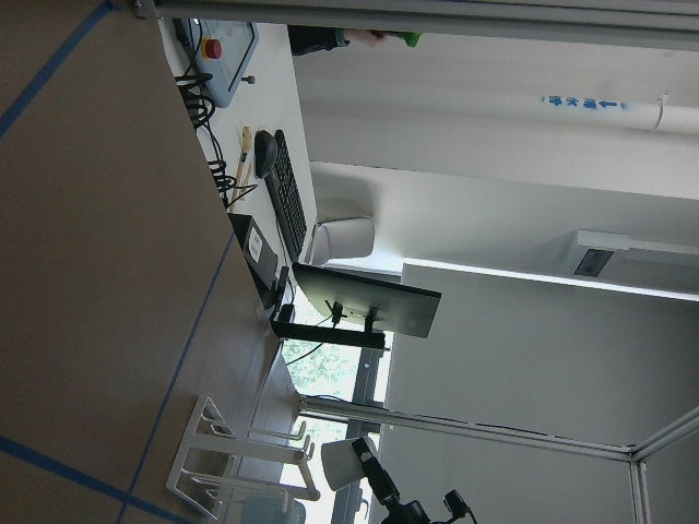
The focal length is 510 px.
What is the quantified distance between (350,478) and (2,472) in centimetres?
52.3

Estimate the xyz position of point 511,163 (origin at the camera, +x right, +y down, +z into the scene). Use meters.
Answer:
(0.743, -0.469, 2.337)

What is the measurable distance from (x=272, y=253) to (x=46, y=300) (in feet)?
2.431

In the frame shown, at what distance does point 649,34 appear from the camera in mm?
414

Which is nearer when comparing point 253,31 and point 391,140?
point 253,31

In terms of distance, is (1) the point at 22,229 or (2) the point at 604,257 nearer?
(1) the point at 22,229

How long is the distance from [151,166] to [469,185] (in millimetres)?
2004

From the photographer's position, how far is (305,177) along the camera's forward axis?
63.50 inches

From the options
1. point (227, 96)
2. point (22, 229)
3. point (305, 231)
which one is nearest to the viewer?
point (22, 229)

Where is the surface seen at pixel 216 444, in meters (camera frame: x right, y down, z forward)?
(-0.187, 0.253, 0.713)

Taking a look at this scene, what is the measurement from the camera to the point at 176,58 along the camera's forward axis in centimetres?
76.2

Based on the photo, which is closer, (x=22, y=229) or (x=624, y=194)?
(x=22, y=229)

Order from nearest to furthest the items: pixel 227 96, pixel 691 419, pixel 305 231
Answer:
pixel 227 96
pixel 691 419
pixel 305 231

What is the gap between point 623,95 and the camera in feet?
8.166

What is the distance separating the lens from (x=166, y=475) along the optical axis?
26.78 inches

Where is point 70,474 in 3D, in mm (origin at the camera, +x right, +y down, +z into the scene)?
(-264, 198, 477)

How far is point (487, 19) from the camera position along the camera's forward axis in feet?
1.410

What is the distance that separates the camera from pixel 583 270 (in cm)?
269.9

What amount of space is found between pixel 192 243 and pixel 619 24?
1.738 feet

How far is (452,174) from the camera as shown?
2.339 m

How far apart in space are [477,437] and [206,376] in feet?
2.819

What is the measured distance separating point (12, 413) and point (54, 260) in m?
0.125

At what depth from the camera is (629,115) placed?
2285mm
